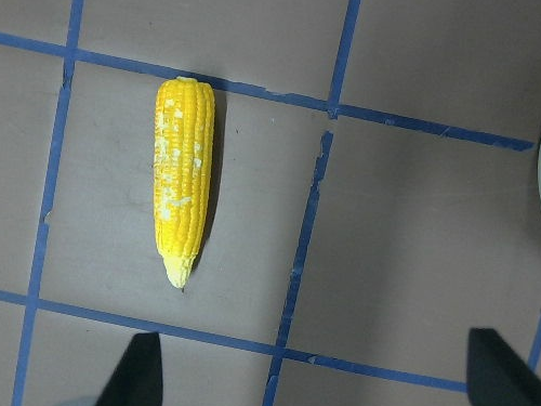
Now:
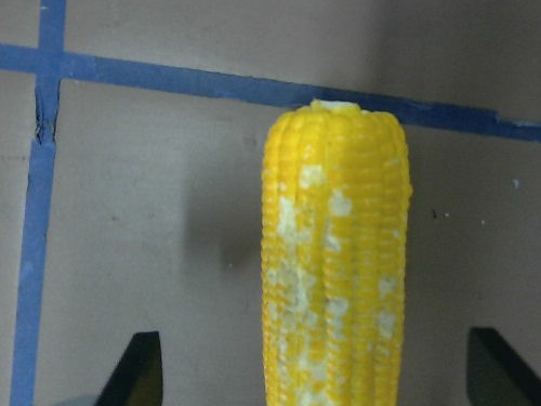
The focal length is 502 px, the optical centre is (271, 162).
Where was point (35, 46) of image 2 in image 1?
[64, 45]
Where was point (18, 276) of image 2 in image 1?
[50, 147]
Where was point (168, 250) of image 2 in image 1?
[118, 140]
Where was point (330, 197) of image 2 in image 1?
[175, 111]
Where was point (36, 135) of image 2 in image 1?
[62, 84]
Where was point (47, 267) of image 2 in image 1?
[63, 144]
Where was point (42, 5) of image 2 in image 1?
[69, 28]
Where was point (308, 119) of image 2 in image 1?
[170, 82]
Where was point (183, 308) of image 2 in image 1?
[123, 167]
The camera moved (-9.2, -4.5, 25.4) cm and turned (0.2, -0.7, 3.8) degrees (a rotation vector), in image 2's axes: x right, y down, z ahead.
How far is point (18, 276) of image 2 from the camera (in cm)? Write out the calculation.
In image 1: (50, 147)
Lens distortion: small
Without the rotation = (50, 147) rotated by (-0.2, 0.7, -3.8) degrees = (57, 163)
Shift in y = 163 - 276 = -113 px
Pixels from centre = 163 - 162 = 1 px
Depth = (focal length * move down - pixels from centre * move ahead) / shift = (502 * (-4.5) - 1 * 25.4) / (-113) = (-2259 - 25.4) / (-113) = -2284.4 / (-113) = 20.2 cm
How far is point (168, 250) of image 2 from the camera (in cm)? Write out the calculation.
In image 1: (118, 140)
Lens distortion: small
Without the rotation = (118, 140) rotated by (-0.2, 0.7, -3.8) degrees = (124, 152)
Shift in y = 152 - 250 = -98 px
Pixels from centre = 152 - 162 = -10 px
Depth = (focal length * move down - pixels from centre * move ahead) / shift = (502 * (-4.5) - (-10) * 25.4) / (-98) = (-2259 - (-254)) / (-98) = -2005 / (-98) = 20.5 cm
